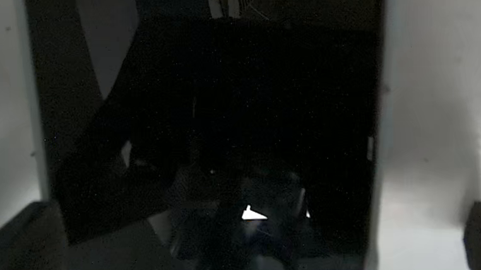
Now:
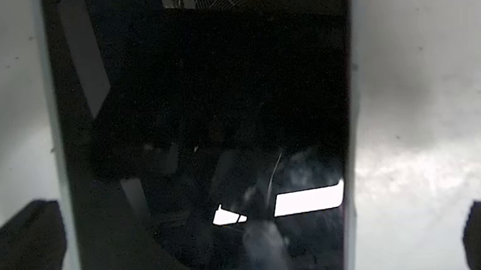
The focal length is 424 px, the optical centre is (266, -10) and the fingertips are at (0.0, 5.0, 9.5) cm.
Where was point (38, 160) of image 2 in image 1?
[20, 165]
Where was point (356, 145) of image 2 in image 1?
[382, 174]
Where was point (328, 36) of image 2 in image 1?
[357, 54]
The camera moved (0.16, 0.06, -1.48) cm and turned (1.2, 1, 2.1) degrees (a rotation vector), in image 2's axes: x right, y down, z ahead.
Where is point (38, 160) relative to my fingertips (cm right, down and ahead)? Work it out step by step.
In image 1: (20, 165)
Lens distortion: small
Without the rotation = (20, 165) rotated by (-1.2, -1, -2.1) degrees = (15, 187)
Parallax in y = 187 - 160 = 27 px
Pixels from centre = 187 - (-10) = 197 px
Depth = (focal length * move down - pixels from centre * move ahead) / parallax = (424 * 0.06 - 197 * (-1.48)) / 27 = (25.44 - (-291.56)) / 27 = 317 / 27 = 11.7 cm
Right of the camera ~ -6.3 cm
Down from the camera ~ 4.4 cm
Offset = (right, down, depth) - fingertips = (-6.3, 4.4, 11.7) - (0.0, 5.0, 9.5) = (-6.3, -0.6, 2.2) cm
If I closed now, would that point be between the fingertips? no
